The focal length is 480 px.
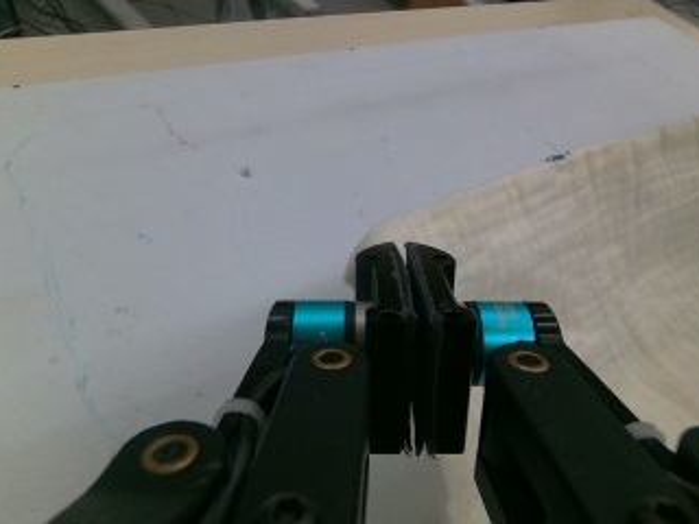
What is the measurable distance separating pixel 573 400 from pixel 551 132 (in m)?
0.292

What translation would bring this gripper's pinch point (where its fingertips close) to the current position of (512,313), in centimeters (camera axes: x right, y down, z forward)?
(1.8, 0.2, -2.9)

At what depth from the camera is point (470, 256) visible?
0.597 feet

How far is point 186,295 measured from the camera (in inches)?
7.19

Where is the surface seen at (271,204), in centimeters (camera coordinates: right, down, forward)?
(-3.6, -2.7, 22.1)

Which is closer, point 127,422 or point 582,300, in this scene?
point 127,422

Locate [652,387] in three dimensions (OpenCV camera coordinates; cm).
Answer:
(12.8, 5.3, 19.8)

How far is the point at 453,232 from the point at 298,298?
67mm

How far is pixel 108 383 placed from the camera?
0.157 m

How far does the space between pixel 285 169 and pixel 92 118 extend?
9.6cm

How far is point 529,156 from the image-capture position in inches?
11.45

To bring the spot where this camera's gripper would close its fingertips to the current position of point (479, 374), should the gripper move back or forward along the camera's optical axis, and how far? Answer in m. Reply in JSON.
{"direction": "back", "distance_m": 0.032}

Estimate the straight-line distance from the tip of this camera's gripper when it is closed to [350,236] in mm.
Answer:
108

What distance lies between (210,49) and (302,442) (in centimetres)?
29.1

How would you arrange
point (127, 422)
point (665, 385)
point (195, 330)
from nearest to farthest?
point (127, 422) < point (195, 330) < point (665, 385)

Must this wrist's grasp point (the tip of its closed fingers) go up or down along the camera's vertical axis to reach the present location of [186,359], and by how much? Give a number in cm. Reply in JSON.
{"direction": "down", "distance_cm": 2.7}

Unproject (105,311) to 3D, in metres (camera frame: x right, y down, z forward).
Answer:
(-0.088, 0.018, 0.172)

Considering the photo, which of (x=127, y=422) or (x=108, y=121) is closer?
(x=127, y=422)

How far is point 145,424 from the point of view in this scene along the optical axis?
0.495 ft

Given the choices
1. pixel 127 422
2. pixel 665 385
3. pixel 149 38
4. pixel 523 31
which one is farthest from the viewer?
pixel 523 31

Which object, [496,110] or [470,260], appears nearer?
[470,260]

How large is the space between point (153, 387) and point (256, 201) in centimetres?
9.6

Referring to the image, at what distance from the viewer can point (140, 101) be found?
0.811 ft

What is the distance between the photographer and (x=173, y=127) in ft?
0.788

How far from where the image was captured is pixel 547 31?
417 millimetres

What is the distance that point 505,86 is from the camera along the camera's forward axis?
0.340 metres

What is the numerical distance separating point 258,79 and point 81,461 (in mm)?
220
